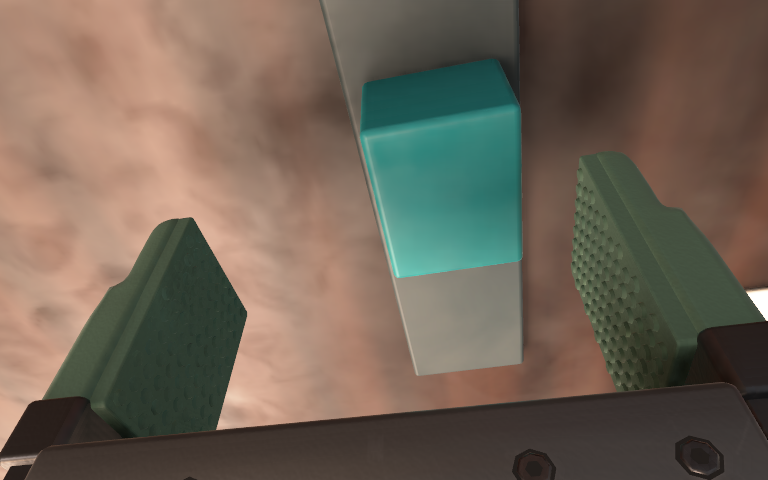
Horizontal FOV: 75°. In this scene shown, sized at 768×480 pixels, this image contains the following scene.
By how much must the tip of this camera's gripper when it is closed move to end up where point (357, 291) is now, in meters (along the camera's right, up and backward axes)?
(-0.013, -0.020, -0.076)

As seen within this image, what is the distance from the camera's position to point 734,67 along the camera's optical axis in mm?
148

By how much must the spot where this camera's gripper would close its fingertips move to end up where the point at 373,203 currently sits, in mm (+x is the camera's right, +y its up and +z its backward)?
(-5, 13, -37)

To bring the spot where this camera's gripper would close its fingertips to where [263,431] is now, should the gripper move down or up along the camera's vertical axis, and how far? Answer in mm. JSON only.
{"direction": "down", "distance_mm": 25}

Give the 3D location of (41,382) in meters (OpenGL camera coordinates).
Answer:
(-0.168, -0.070, -0.247)

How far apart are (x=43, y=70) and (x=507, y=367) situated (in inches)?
8.50

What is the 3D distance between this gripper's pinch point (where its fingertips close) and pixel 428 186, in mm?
18

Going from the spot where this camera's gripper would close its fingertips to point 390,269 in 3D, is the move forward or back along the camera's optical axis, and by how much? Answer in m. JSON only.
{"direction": "forward", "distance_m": 0.057}

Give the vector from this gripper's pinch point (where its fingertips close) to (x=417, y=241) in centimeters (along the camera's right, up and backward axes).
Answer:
(0.8, 0.1, -0.8)

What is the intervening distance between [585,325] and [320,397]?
0.134 metres

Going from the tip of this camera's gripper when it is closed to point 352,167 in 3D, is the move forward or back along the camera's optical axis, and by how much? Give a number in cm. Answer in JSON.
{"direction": "forward", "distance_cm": 3.7}

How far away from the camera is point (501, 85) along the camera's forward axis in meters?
0.123

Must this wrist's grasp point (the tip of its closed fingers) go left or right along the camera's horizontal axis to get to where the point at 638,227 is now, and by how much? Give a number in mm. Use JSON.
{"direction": "right", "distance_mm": 45}

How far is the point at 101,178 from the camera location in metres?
0.170

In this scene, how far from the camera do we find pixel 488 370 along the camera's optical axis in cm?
24.5

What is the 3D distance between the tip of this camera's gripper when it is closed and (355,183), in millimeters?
48

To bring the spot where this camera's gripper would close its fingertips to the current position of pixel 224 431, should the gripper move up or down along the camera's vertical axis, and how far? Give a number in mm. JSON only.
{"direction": "down", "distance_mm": 25}

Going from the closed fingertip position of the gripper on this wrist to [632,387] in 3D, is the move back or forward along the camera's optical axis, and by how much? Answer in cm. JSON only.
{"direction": "back", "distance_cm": 3.5}

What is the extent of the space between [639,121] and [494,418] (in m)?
0.130

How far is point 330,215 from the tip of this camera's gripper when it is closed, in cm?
5.5
